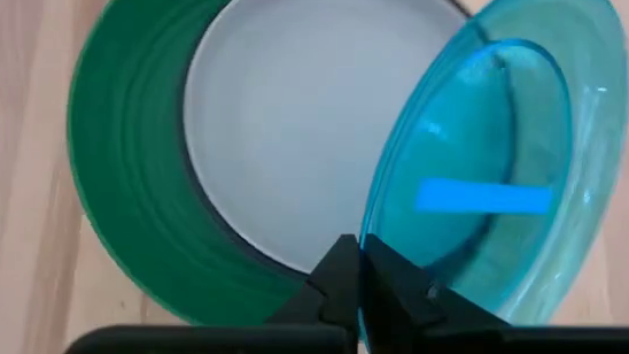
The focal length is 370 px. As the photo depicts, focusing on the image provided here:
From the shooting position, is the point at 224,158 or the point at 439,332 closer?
the point at 439,332

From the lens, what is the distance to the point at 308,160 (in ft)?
0.72

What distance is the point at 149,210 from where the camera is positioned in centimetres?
20.4

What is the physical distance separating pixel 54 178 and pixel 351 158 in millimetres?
195

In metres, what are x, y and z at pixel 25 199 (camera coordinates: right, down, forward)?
(-0.187, 0.015, 0.242)

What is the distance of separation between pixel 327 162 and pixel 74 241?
171mm

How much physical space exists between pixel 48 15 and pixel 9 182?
121mm

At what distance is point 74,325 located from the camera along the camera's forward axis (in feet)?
0.76

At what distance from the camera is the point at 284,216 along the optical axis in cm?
20.0

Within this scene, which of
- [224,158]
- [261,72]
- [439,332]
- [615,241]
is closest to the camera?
[439,332]

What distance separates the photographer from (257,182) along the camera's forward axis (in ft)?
0.67

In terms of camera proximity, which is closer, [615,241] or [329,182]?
[329,182]

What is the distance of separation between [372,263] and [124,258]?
0.14 meters

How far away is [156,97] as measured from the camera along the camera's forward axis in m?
0.22

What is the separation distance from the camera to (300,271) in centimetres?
19.1

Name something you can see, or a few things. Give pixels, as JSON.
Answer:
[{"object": "cyan plate", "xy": [490, 164]}]

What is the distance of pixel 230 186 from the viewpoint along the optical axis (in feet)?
0.64

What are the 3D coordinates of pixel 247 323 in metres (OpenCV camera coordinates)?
(-0.034, 0.075, 0.189)
